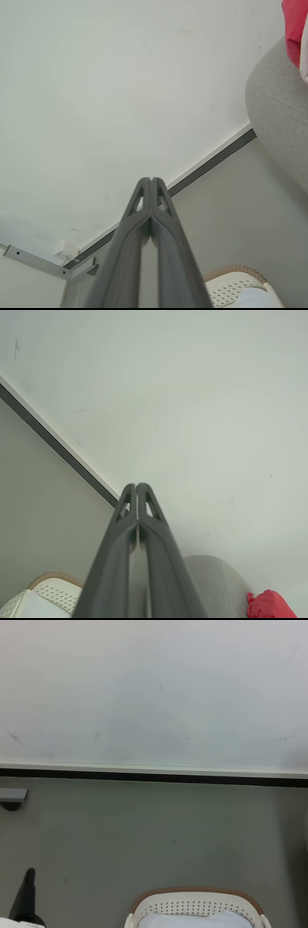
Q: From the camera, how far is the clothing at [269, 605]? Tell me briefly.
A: 55.5 cm, roughly.
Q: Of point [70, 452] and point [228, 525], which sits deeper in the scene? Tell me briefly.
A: Point [228, 525] is further away.
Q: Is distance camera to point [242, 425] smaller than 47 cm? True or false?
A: false
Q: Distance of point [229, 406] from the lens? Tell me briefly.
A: Point [229, 406] sits about 69.1 cm away.
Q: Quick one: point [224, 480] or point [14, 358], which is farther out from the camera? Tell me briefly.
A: The farther one is point [224, 480].
